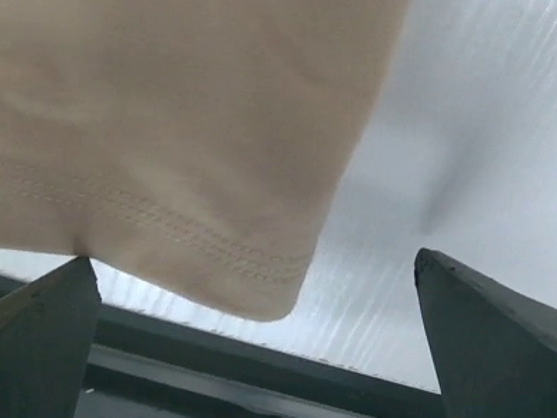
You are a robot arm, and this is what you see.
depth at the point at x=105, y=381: 19.4 cm.
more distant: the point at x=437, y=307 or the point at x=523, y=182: The point at x=523, y=182.
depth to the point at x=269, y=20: 12.5 cm.
